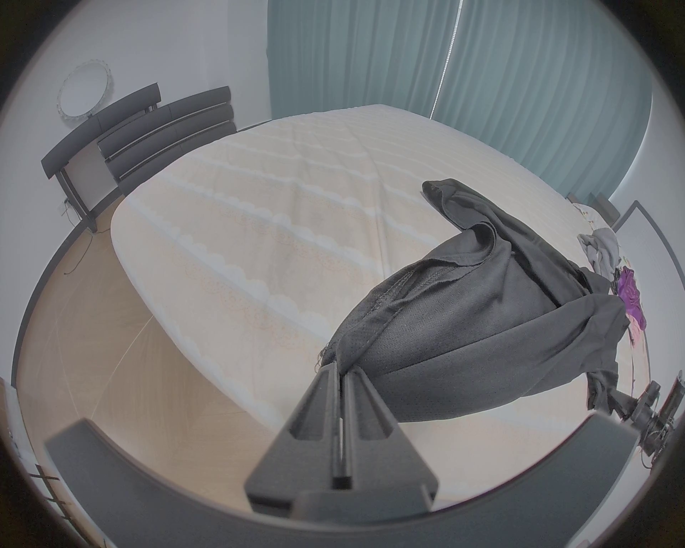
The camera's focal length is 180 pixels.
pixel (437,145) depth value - 45.5 cm
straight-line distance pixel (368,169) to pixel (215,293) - 28.0 cm
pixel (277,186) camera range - 23.1 cm
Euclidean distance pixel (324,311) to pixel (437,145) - 60.7 cm
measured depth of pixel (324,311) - 14.5 cm
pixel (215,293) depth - 14.1 cm
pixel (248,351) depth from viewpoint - 12.2 cm
